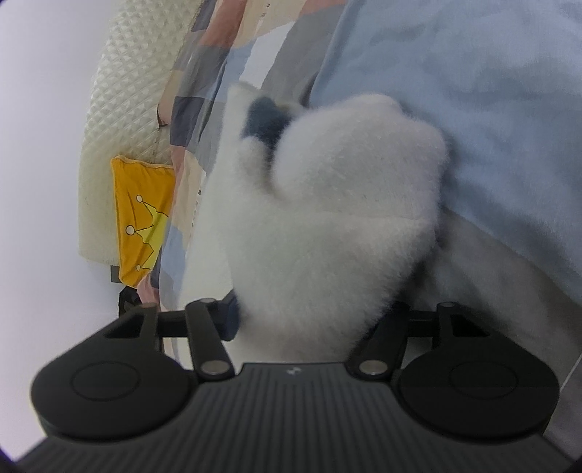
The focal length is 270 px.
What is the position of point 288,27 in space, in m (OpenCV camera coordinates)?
(-0.013, -0.303, 0.333)

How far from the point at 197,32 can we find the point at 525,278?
3.584 ft

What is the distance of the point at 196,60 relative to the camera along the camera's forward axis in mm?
653

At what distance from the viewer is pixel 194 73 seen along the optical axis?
2.204 feet

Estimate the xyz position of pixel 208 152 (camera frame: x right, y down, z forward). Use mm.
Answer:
(-202, -169, 582)

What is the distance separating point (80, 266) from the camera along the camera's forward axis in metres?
1.22

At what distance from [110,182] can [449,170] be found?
1.30 m

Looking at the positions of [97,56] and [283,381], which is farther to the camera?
[97,56]

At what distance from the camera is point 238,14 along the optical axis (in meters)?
0.59

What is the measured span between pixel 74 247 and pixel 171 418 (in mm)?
1667

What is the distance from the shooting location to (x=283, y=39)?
339 mm

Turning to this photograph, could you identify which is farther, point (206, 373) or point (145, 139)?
point (145, 139)

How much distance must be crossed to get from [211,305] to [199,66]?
0.79m

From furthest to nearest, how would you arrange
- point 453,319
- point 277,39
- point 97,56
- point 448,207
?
1. point 97,56
2. point 277,39
3. point 448,207
4. point 453,319

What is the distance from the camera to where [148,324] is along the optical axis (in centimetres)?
7.3

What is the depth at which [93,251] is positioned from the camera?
1.14 metres

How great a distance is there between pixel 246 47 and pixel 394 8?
48.8cm

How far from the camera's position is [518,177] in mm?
80

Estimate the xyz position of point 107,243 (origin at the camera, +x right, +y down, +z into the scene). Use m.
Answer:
(-0.969, 0.090, 1.145)

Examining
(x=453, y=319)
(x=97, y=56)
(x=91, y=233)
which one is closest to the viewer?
(x=453, y=319)

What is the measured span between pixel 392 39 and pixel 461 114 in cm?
8.6

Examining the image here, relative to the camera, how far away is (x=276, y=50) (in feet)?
1.16

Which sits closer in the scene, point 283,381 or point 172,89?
point 283,381
